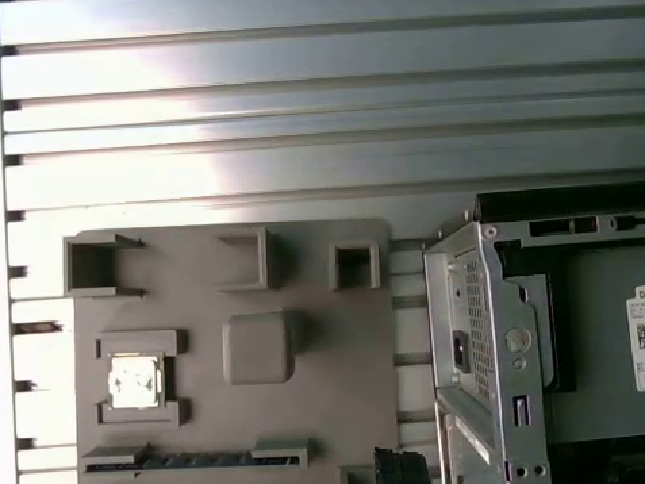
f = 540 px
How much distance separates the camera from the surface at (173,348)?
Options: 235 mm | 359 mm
359 mm
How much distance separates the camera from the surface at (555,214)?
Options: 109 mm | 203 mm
203 mm
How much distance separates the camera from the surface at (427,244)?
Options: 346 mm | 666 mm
346 mm
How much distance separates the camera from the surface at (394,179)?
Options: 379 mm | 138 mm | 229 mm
379 mm
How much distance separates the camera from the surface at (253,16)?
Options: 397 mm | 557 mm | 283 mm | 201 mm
397 mm
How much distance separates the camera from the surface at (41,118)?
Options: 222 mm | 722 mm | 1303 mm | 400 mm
400 mm
